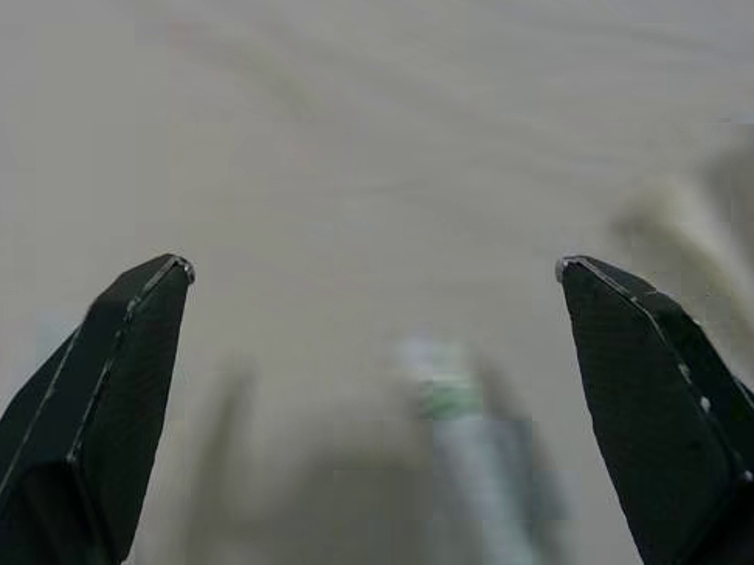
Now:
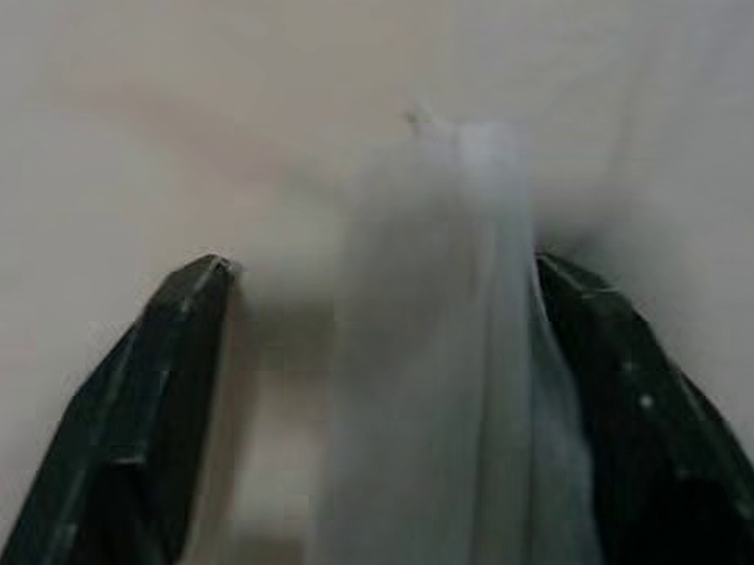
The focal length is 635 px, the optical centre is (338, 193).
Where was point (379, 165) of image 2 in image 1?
hidden
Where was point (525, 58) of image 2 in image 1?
hidden
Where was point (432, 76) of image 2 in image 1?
hidden
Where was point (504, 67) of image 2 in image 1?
hidden
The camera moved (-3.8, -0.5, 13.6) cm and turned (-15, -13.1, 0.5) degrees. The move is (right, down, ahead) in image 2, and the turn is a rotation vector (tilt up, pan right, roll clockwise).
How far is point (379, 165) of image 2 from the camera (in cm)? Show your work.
Match in image 1: hidden, so can't triangulate
Estimated depth ≈ 11.0 cm
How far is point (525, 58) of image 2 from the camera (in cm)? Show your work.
Match in image 1: hidden, so can't triangulate
Estimated depth ≈ 11.3 cm
